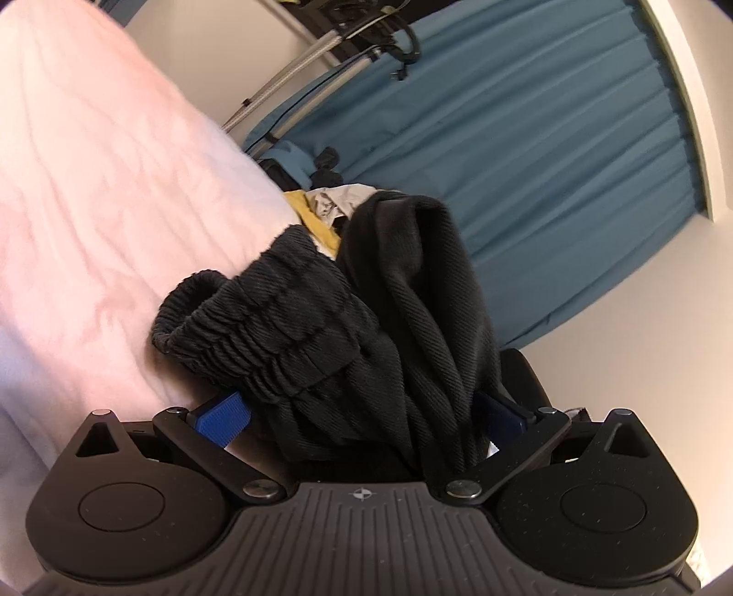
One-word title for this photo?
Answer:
Laundry
I need to know which of the gathered elastic waistband at (257, 312) and the pale pink bedsheet at (101, 220) is farther from the camera.
Answer:
pale pink bedsheet
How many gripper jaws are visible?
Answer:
Two
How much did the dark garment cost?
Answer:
Can't tell from a photo
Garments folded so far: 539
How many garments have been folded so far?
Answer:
So far, 539 garments have been folded.
What's the camera's distance to the dark ribbed garment at (367, 330) (cm)? Just the number.
Answer:
12.6
Which is farther from the spot the photo was taken from, the spot at pixel (417, 27) or the spot at pixel (351, 337)?
Answer:
spot at pixel (417, 27)
